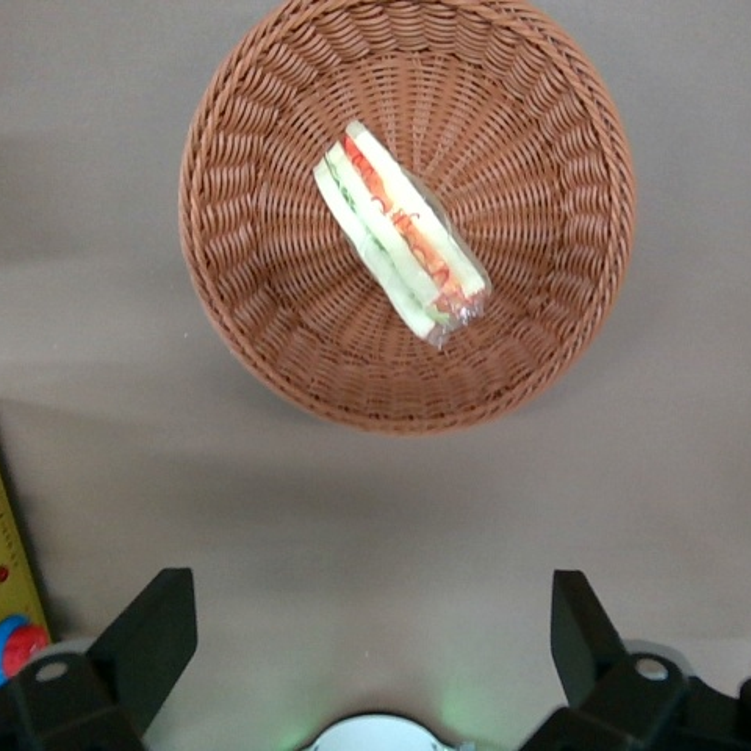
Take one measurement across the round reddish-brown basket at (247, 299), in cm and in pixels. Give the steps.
Physical size: about 28.9 cm
Opposite edges: (179, 217), (632, 217)
Apparent size = 632 - 179 = 453 px
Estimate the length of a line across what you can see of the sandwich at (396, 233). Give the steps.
Physical size: about 5.4 cm
Opposite edges: (361, 260), (435, 205)
Apparent size = sqrt((435 - 361)^2 + (260 - 205)^2) = 92 px
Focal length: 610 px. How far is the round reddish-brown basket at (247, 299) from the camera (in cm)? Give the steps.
Depth = focal length * physical size / apparent size = 610 * 28.9 / 453 = 38.9 cm
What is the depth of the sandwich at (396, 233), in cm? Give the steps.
Depth = focal length * physical size / apparent size = 610 * 5.4 / 92 = 35.8 cm
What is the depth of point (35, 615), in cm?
54.2
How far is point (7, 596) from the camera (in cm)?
50.5
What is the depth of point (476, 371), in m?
0.457
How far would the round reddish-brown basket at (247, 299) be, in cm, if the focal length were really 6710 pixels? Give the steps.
Depth = focal length * physical size / apparent size = 6710 * 28.9 / 453 = 428.1 cm
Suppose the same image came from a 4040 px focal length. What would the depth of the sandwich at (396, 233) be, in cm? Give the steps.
Depth = focal length * physical size / apparent size = 4040 * 5.4 / 92 = 237.1 cm
